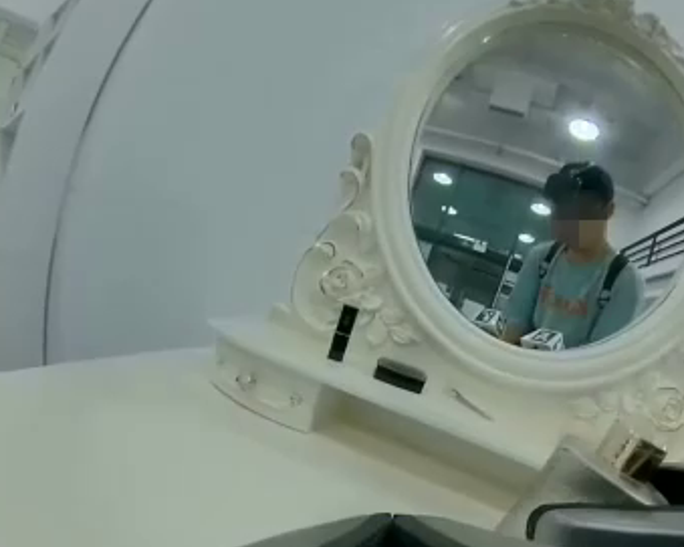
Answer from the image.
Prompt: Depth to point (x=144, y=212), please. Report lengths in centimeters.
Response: 74.1cm

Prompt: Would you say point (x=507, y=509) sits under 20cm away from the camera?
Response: nope

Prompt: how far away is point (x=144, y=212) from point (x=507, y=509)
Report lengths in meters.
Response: 0.949m

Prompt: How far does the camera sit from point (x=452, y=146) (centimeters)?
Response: 45.5cm

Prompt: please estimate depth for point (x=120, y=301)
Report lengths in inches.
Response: 29.4in

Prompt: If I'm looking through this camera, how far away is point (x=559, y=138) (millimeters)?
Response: 398mm

